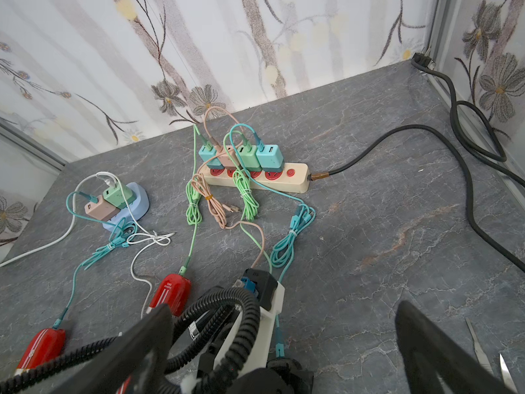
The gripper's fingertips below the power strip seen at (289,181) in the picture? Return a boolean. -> true
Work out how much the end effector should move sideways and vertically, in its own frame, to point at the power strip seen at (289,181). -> right 15 millimetres, down 81 millimetres
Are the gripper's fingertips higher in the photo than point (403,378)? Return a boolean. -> true
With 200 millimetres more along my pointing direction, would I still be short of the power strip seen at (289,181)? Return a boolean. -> true
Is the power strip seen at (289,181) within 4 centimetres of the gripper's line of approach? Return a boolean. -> false
